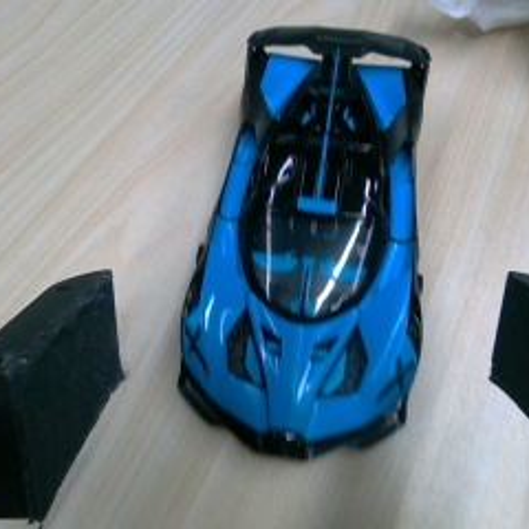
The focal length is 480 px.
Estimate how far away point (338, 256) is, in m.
0.140
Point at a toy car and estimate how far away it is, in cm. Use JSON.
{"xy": [300, 327], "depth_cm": 13.3}
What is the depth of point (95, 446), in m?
0.138
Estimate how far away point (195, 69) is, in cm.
22.2
